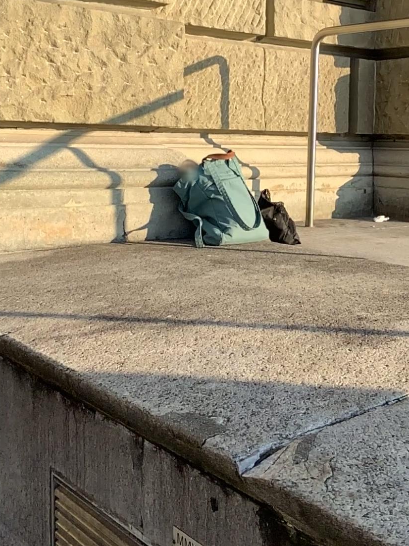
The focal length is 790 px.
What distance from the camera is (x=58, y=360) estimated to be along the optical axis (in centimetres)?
161

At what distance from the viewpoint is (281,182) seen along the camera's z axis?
4224mm

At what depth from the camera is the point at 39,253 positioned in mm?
2747

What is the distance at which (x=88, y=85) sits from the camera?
9.99ft

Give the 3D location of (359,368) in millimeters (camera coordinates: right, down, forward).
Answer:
(290, 178, 1486)

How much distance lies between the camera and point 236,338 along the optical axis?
169cm

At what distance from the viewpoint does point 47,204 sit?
2.94m

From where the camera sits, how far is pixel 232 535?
4.54 ft

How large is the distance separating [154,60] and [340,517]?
2.56 metres

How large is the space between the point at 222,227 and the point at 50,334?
138 cm

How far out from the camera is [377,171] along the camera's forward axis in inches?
179

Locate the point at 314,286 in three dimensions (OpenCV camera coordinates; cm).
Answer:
(30, 4, 217)

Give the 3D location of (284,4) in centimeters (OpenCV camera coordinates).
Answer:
(44, -146, 418)

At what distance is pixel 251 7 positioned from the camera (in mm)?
4035

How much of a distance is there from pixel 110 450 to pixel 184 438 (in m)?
0.48
